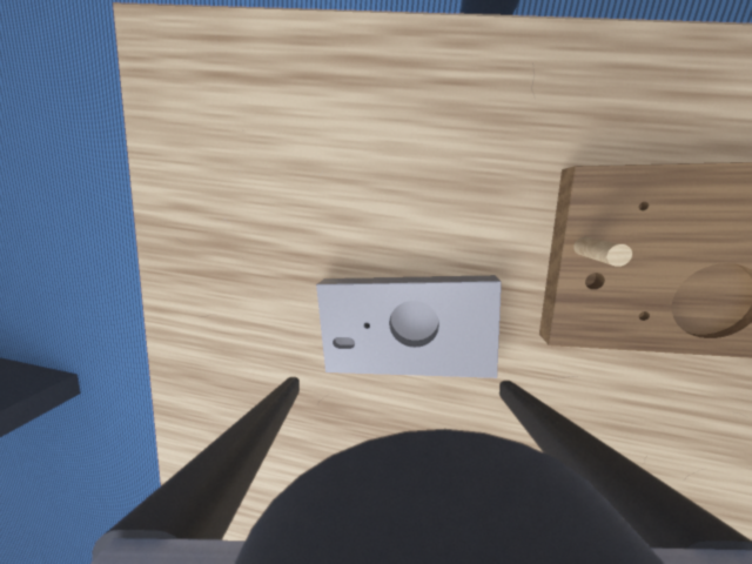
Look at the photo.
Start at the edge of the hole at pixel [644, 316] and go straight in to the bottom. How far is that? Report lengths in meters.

0.005 m

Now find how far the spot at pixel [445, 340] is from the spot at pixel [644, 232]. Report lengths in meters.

0.134 m

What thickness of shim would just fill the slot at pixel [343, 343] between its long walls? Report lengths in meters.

0.009 m

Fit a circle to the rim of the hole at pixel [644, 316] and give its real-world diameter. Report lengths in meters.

0.006 m

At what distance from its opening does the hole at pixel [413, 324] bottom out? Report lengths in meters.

0.012 m

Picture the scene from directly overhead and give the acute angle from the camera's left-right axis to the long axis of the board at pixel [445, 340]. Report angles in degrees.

3 degrees

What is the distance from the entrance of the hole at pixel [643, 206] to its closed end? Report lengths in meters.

0.006 m

